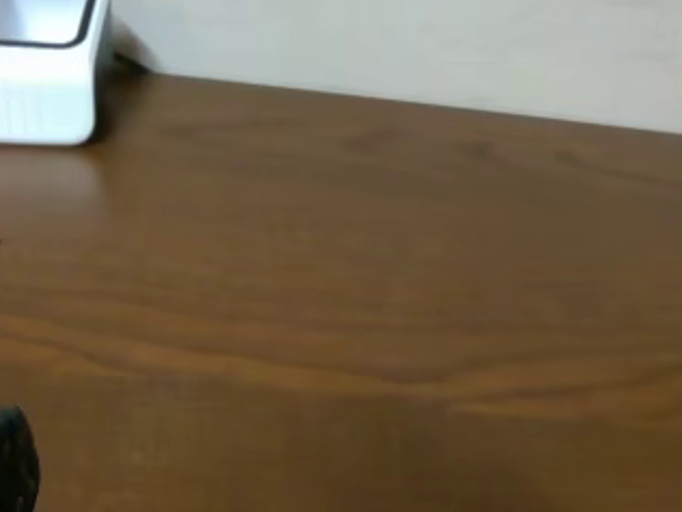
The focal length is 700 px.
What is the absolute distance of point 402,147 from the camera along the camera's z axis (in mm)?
532

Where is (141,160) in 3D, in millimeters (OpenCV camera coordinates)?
(-134, -65, 477)

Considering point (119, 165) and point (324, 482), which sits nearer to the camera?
point (324, 482)

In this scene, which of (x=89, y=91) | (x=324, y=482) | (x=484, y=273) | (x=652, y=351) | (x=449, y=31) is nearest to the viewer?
(x=324, y=482)

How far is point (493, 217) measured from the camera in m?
0.461

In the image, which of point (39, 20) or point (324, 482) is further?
point (39, 20)

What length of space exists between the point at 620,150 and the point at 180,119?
35.7cm

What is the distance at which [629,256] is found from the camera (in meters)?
0.440

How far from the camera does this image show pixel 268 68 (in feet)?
1.955

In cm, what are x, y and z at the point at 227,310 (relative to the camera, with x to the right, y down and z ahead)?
(-5.7, 2.7, 36.4)

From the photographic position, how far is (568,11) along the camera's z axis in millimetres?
550

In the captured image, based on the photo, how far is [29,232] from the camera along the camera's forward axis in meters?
0.402

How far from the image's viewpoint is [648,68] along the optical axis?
572 millimetres

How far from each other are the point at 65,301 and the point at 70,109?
6.52 inches

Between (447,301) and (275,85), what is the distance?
30.1 centimetres

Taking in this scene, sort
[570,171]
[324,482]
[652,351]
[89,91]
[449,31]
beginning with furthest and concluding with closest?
[449,31]
[570,171]
[89,91]
[652,351]
[324,482]

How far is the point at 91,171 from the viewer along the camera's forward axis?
46.1 cm

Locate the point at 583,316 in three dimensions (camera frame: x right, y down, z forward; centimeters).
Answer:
(13.5, 3.3, 38.4)

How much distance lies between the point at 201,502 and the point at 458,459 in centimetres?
10.6

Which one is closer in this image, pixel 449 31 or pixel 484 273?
pixel 484 273

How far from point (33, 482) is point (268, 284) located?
0.283 m

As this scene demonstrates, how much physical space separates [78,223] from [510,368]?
25.5 cm

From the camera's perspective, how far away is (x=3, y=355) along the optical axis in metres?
0.326
